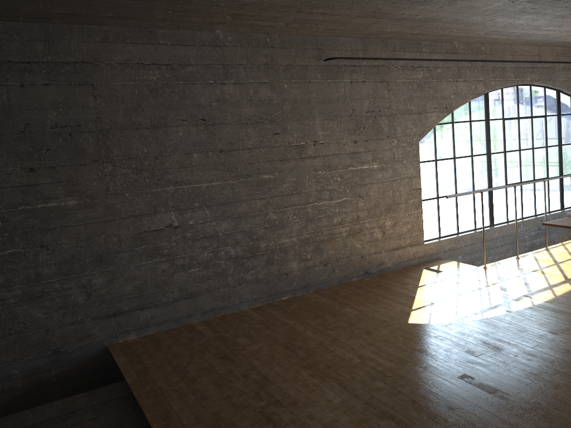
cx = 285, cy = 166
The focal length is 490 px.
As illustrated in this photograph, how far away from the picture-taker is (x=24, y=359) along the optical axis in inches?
142

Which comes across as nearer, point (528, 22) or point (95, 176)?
point (95, 176)

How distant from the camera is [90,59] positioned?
150 inches

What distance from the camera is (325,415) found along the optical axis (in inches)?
108

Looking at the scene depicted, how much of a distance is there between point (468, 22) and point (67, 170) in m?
3.82

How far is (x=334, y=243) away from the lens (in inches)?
197

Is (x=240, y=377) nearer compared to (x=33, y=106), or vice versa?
(x=240, y=377)

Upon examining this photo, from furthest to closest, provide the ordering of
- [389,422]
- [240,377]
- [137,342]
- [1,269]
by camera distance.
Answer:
[137,342] > [1,269] > [240,377] > [389,422]

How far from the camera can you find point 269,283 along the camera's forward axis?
4.63 meters

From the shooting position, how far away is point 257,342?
3.76 metres

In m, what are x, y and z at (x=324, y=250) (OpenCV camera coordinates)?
(0.39, 0.85, 4.94)

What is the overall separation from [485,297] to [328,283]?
147 cm

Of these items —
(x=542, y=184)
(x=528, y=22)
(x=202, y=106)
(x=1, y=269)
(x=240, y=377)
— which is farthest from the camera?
(x=542, y=184)

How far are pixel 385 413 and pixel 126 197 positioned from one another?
2478 mm

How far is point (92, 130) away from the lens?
12.5 ft

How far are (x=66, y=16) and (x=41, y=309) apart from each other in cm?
215

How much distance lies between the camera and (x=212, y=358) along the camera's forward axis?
3550 mm

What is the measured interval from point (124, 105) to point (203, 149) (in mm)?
754

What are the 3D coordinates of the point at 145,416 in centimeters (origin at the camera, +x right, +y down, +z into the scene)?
(-81, 145, 285)

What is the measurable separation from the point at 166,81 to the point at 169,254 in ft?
4.78

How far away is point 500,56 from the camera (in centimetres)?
622

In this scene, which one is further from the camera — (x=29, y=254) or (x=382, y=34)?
(x=382, y=34)

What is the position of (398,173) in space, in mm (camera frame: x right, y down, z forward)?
(1240, 81, 5406)
